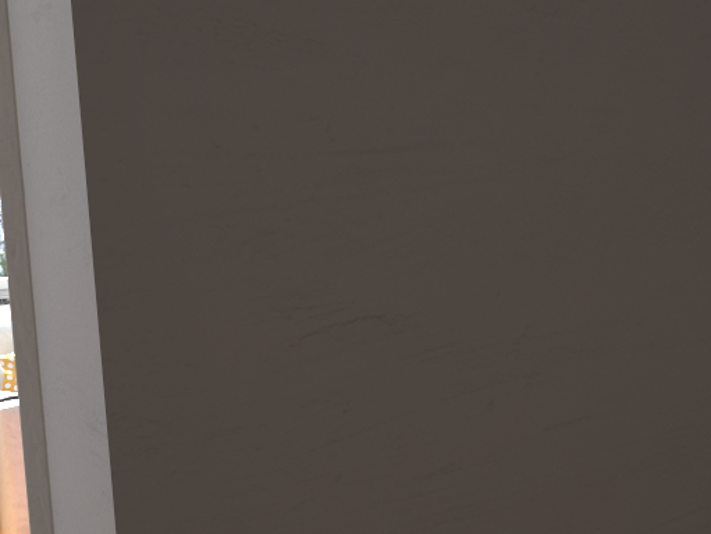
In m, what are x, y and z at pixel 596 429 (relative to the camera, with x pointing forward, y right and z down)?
(1.25, 0.25, 0.17)

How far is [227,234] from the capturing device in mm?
979

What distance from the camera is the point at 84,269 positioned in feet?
3.02

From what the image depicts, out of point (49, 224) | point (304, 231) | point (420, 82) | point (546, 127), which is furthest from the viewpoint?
point (546, 127)

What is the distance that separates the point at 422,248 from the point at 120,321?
0.30 m

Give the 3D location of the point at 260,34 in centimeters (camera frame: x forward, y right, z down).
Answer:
(100, -7, -19)

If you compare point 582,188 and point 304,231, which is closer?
point 304,231

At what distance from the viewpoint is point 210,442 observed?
0.97m

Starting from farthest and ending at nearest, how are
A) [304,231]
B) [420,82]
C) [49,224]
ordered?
[420,82], [304,231], [49,224]

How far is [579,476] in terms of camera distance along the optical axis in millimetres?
1236

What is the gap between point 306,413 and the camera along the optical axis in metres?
1.02

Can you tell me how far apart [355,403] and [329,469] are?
6 cm

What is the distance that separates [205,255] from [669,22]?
647 millimetres

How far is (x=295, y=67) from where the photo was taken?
40.2 inches

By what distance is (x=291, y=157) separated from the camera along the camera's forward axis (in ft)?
3.34

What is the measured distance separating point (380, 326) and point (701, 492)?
1.69ft

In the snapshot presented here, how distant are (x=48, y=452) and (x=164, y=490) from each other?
0.37 ft

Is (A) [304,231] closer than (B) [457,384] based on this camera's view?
Yes

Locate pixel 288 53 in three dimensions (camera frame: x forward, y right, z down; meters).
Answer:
(1.02, -0.05, -0.17)

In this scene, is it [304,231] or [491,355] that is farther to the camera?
[491,355]

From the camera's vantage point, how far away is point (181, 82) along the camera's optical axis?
37.6 inches

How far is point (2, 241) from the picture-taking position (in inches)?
240

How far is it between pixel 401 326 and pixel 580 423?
0.87 ft
